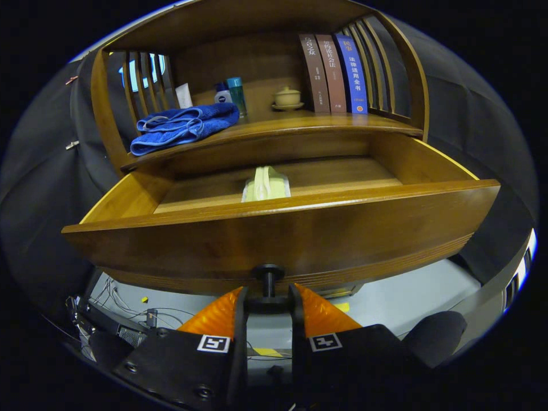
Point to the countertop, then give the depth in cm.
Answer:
[299,123], 25.9 cm

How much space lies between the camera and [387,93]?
25.3 cm

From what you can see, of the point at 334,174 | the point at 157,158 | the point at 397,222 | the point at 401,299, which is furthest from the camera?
the point at 401,299

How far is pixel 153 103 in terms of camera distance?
0.318 metres

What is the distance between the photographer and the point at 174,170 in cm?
40.6

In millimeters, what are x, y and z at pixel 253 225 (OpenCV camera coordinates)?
(-12, 14, 114)

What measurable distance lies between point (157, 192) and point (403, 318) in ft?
3.059

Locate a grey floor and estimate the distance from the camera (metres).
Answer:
(403, 299), 0.522 metres

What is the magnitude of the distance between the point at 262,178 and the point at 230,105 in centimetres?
21.5

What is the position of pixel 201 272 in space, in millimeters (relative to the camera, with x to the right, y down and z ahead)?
(-64, 68, 147)

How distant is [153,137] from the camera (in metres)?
0.255

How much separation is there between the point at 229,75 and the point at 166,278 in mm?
588

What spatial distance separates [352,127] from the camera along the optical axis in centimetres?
22.2

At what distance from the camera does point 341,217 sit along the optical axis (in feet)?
0.363

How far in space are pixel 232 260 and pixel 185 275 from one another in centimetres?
6.2

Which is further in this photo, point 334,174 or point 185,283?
point 334,174

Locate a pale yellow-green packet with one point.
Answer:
[266,184]

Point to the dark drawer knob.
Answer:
(269,274)

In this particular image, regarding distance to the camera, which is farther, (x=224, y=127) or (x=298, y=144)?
(x=298, y=144)

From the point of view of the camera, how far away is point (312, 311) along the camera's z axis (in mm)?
89

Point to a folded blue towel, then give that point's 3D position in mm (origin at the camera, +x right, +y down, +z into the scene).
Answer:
(183, 127), at (-146, -149, 254)

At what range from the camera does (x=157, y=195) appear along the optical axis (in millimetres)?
336
